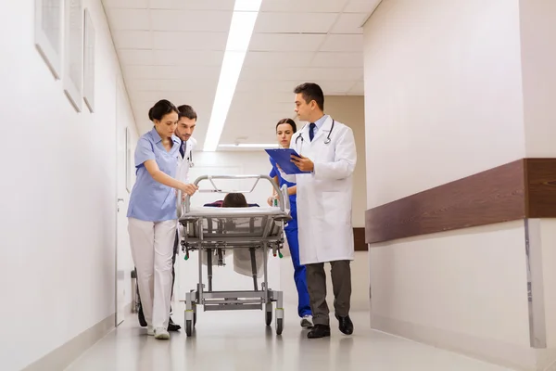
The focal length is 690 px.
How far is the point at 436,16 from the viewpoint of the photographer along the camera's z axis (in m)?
4.11

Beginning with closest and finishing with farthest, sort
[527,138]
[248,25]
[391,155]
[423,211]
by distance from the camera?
[527,138] < [423,211] < [391,155] < [248,25]

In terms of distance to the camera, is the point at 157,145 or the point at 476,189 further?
the point at 157,145

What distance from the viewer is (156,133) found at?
15.8ft

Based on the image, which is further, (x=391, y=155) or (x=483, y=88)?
(x=391, y=155)

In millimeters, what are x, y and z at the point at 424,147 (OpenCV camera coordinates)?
(918, -234, 4320)

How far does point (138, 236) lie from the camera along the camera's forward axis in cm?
468

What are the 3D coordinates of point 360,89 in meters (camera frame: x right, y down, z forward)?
(1.01, -1.17, 8.42)

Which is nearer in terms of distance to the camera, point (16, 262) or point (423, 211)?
point (16, 262)

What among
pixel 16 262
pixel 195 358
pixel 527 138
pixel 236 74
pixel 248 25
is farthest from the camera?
pixel 236 74

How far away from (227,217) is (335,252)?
0.75m

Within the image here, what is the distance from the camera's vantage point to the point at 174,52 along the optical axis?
6.93 m

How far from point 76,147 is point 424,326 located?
2.33m

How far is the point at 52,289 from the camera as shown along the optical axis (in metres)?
3.02

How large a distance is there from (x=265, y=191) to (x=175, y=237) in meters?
8.09

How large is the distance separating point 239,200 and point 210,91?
337 cm

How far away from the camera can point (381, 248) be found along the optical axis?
5406mm

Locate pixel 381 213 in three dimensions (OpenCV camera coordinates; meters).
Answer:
(0.79, 0.22, 5.31)

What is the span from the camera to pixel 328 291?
8.15 meters

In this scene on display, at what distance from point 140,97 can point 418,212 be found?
534 cm

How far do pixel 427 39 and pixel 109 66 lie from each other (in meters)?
3.10

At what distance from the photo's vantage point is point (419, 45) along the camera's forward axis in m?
4.45

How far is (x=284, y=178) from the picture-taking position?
4.95 meters
